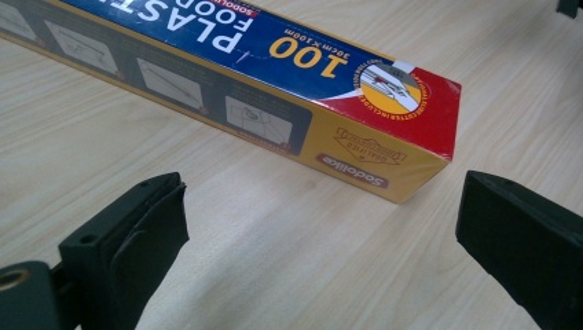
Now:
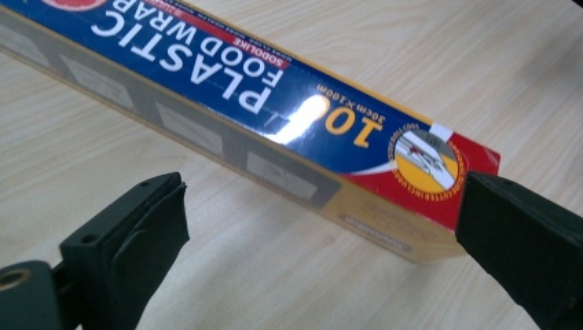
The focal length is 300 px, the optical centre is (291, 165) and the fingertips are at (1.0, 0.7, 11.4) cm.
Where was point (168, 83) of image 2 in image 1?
[146, 31]
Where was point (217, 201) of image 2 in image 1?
[201, 154]
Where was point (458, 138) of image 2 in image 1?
[420, 71]
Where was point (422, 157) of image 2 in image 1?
[387, 85]
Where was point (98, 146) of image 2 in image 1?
[84, 110]
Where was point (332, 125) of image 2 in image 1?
[300, 61]
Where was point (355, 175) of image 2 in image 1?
[323, 100]
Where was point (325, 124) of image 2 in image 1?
[293, 60]
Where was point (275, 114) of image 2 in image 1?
[246, 53]
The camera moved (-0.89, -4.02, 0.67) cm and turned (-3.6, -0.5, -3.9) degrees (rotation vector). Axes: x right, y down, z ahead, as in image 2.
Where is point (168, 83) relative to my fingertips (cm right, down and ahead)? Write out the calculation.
Match in image 1: (146, 31)
Lens distortion: small
Corrected for the turn = (146, 31) rotated by (3.6, 0.5, 3.9) degrees = (155, -2)
Parallax in y = -2 − 83 = -85 px
Pixels from centre = -2 − 165 = -167 px
Depth = (focal length × move down − pixels from centre × move ahead) / parallax = (300 × (-4.02) − (-167) × 0.67) / (-85) = (-1206 − (-111.89)) / (-85) = -1094.11 / (-85) = 12.9 cm
Right of the camera = (x − centre x) × depth / focal length = (168 − 291) × 12.9 / 300 = -5.3 cm
Down from the camera = (y − centre y) × depth / focal length = (83 − 165) × 12.9 / 300 = -3.5 cm
Offset = (right, down, depth) − fingertips = (-5.3, -3.5, 12.9) − (1.0, 0.7, 11.4) = (-6.3, -4.2, 1.5) cm
Is that point where the fingertips would close? no
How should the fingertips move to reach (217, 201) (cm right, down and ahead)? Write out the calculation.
Match in image 1: (201, 154)
Lens distortion: small
Corrected for the turn = (201, 154) rotated by (3.6, 0.5, 3.9) degrees = (205, 129)
Parallax in y = 129 − 201 = -72 px
Pixels from centre = 129 − 165 = -36 px
Depth = (focal length × move down − pixels from centre × move ahead) / parallax = (300 × (-4.02) − (-36) × 0.67) / (-72) = (-1206 − (-24.12)) / (-72) = -1181.88 / (-72) = 16.4 cm
Right of the camera = (x − centre x) × depth / focal length = (217 − 291) × 16.4 / 300 = -4.0 cm
Down from the camera = (y − centre y) × depth / focal length = (201 − 165) × 16.4 / 300 = 2.0 cm
Offset = (right, down, depth) − fingertips = (-4.0, 2.0, 16.4) − (1.0, 0.7, 11.4) = (-5.0, 1.3, 5.0) cm
Is that point where the fingertips would close? no
